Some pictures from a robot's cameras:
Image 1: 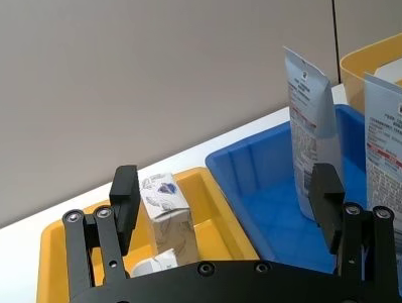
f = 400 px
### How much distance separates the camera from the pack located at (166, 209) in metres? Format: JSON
{"value_m": 0.33}

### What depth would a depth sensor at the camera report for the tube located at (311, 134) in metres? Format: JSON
{"value_m": 0.34}

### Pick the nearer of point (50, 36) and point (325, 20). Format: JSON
{"value": "point (50, 36)"}

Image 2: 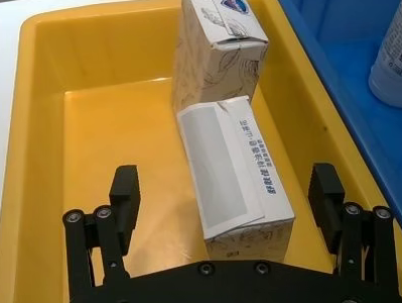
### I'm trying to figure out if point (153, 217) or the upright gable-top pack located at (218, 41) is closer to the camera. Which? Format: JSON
{"value": "upright gable-top pack located at (218, 41)"}

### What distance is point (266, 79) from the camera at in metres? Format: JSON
{"value_m": 0.31}

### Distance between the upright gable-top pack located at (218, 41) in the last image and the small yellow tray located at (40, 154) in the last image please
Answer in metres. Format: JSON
{"value_m": 0.12}

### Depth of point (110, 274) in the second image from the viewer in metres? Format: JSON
{"value_m": 0.12}

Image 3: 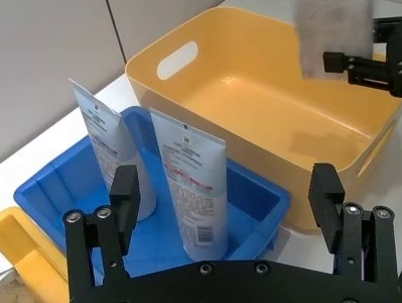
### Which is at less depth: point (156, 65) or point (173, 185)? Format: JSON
{"value": "point (173, 185)"}

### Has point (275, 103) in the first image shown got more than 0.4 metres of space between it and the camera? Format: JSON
{"value": true}

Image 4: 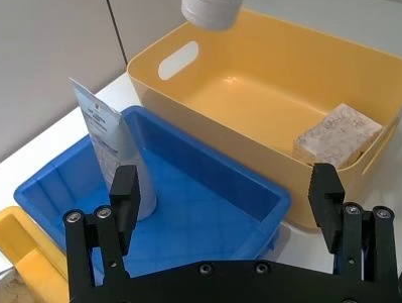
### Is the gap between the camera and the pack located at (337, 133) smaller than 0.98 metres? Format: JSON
{"value": true}

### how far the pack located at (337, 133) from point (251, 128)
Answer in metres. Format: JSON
{"value_m": 0.13}

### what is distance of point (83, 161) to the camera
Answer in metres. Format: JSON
{"value_m": 0.47}

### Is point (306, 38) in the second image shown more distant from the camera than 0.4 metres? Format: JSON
{"value": false}

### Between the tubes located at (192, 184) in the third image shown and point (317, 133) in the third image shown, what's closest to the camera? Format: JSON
{"value": "tubes located at (192, 184) in the third image shown"}

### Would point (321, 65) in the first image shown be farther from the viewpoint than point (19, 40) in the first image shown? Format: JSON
{"value": true}

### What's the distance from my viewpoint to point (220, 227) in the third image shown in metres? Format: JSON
{"value_m": 0.37}

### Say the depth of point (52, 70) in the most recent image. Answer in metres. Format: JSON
{"value_m": 0.54}

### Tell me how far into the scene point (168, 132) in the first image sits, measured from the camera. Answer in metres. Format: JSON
{"value_m": 0.55}

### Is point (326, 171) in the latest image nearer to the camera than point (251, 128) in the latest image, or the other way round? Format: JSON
{"value": "point (326, 171) in the latest image"}

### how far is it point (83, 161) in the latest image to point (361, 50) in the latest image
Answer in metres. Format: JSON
{"value_m": 0.34}

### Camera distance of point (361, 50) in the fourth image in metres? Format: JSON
{"value_m": 0.42}

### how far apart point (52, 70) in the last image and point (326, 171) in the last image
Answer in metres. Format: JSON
{"value_m": 0.47}

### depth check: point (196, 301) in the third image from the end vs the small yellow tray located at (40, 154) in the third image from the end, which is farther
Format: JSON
{"value": "small yellow tray located at (40, 154) in the third image from the end"}

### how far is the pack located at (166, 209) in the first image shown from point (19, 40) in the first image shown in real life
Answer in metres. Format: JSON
{"value_m": 0.24}

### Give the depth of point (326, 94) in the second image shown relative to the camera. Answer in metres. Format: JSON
{"value_m": 0.23}

